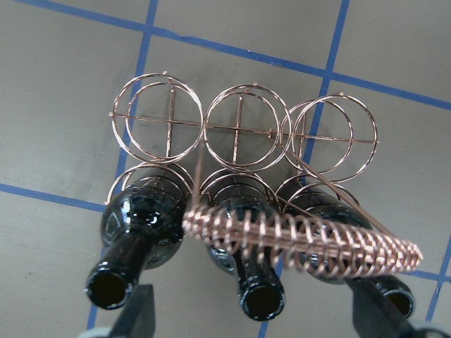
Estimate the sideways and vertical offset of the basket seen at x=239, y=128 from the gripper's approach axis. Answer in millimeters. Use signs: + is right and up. [4, 87]
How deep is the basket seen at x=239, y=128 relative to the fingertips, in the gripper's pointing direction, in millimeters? 291
